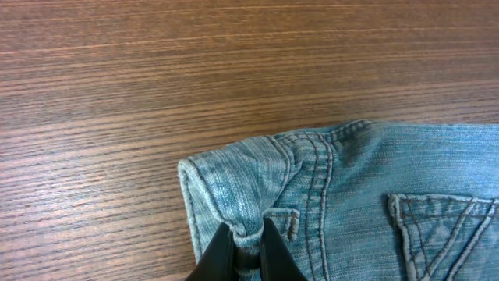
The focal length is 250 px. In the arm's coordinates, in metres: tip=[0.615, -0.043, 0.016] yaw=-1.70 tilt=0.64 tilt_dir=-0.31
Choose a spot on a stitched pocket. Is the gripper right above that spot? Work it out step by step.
Stitched pocket: pixel (447, 225)
Where the gripper would land: (247, 230)
Gap right in the image ≈ 0.109 m
Gap up in the image ≈ -0.004 m
Image right, in the arm's axes = (cos(yaw), sin(yaw)) = (cos(-1.70), sin(-1.70)) = (-0.129, -0.992)
Image up, in the arm's axes = (-sin(yaw), cos(yaw)) = (0.992, -0.129)
Move = gap right * image right + gap up * image up = 0.109 * (-0.129, -0.992) + (-0.004) * (0.992, -0.129) = (-0.018, -0.108) m
Target = tip + move = (0.615, -0.043) + (-0.018, -0.108) = (0.597, -0.151) m
Length of the move = sqrt((-0.018)^2 + (-0.108)^2) = 0.109 m
Lined up (within 0.02 m)? 0.109 >= 0.02, so no
